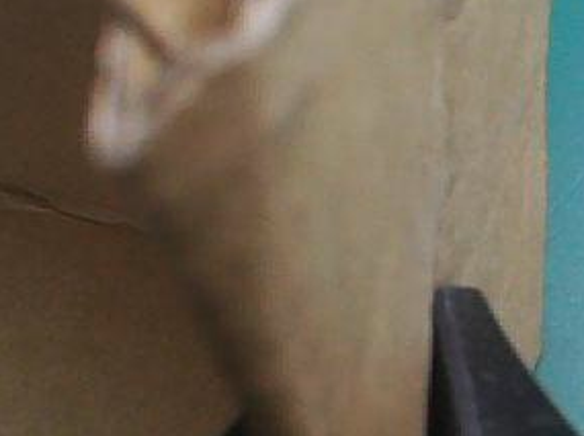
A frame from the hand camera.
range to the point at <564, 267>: 0.234 m.
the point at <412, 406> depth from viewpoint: 0.095 m.
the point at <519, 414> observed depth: 0.091 m.
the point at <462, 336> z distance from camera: 0.106 m.
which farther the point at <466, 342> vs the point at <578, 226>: The point at <578, 226>.
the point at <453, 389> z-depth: 0.096 m.
